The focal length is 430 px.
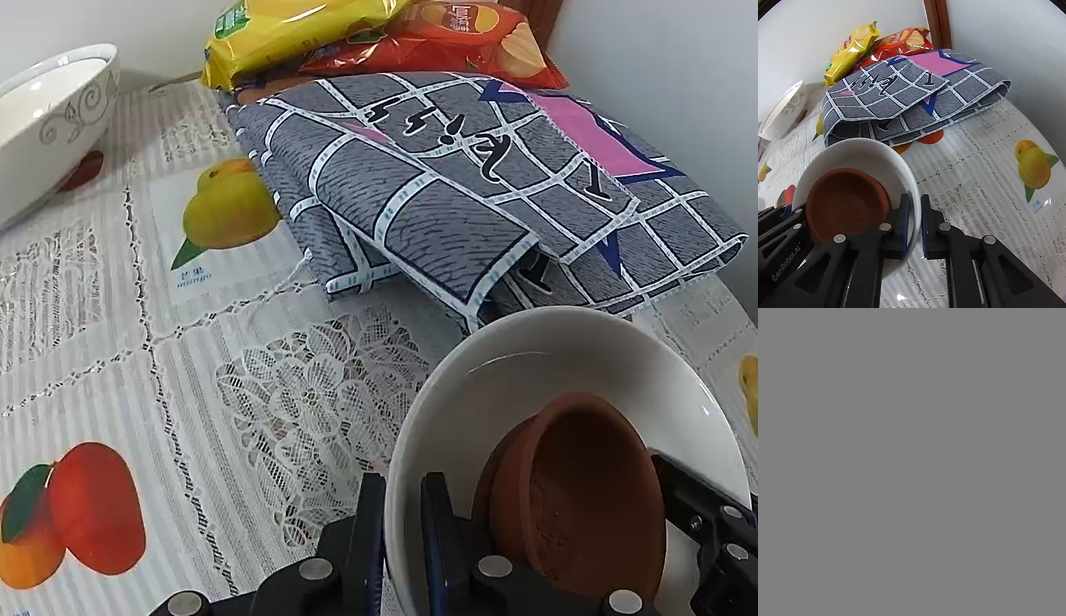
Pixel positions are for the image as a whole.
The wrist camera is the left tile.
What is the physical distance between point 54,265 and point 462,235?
0.207m

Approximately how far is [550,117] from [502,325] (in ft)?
0.636

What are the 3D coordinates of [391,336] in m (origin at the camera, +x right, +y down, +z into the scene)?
(0.005, 0.011, 0.172)

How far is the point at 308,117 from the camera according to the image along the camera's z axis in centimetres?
17.6

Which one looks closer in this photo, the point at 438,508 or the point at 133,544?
the point at 438,508

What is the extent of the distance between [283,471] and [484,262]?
0.096m

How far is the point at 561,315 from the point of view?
11.6 cm

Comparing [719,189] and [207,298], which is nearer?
[207,298]

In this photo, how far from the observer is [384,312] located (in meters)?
0.178

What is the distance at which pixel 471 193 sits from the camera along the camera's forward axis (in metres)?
0.135

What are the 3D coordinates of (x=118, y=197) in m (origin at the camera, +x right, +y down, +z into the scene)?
(-0.152, -0.071, 0.211)

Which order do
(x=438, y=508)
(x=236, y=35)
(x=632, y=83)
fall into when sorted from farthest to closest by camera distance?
1. (x=632, y=83)
2. (x=236, y=35)
3. (x=438, y=508)

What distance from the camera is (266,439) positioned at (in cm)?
14.4

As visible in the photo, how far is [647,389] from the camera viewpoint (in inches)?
4.78

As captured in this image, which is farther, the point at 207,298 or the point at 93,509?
the point at 207,298

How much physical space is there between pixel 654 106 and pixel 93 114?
488 mm

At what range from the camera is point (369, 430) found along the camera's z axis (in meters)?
0.150

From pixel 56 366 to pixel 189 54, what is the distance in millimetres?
323

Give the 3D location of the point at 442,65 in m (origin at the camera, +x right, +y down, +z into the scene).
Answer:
(0.045, -0.185, 0.281)

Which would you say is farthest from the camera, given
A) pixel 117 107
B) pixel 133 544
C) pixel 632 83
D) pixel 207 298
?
pixel 632 83

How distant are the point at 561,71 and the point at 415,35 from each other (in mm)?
267

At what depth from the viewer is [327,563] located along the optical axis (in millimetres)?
72

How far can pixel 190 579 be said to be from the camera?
0.110 meters
